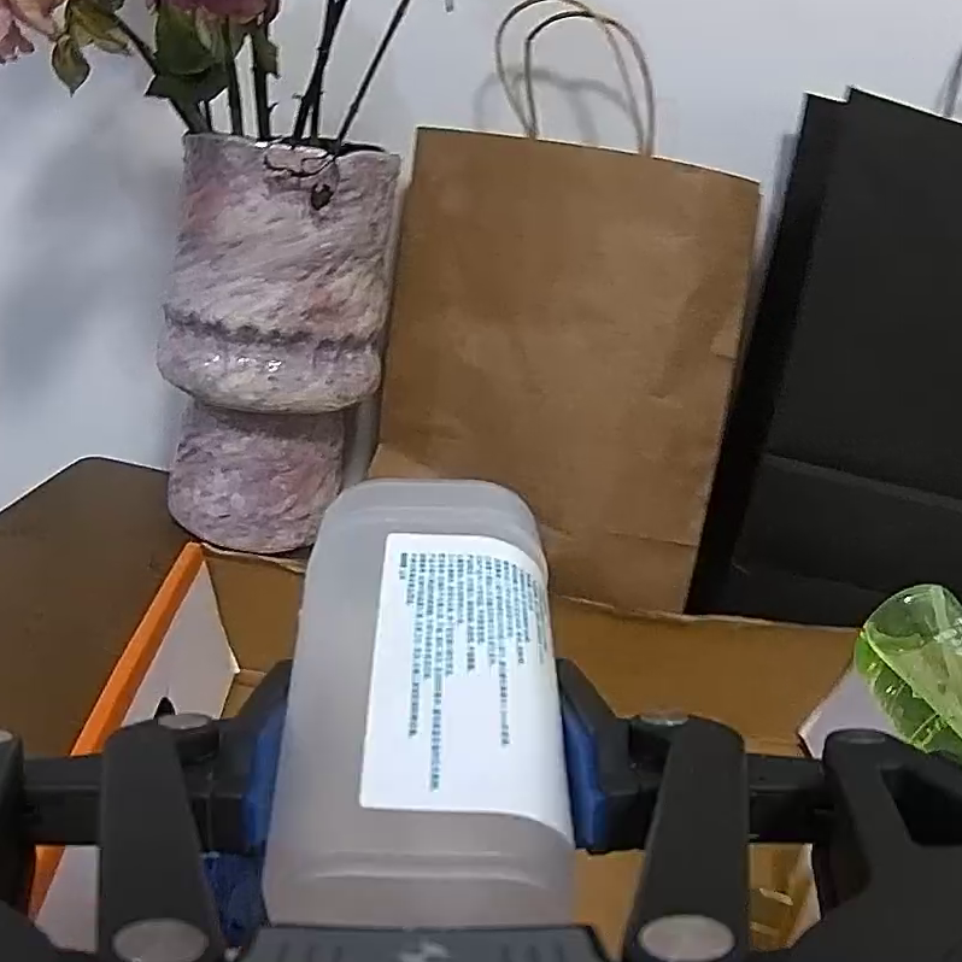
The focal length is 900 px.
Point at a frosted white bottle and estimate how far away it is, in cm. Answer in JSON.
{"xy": [427, 716], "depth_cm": 11.6}
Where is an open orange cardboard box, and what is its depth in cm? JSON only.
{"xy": [144, 680], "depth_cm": 30.4}
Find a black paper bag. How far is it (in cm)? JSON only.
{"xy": [951, 379], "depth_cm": 43.4}
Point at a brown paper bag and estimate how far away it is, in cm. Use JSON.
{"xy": [565, 367], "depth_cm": 51.8}
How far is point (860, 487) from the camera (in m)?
0.460
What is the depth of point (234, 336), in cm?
48.3
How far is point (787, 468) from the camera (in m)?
0.465
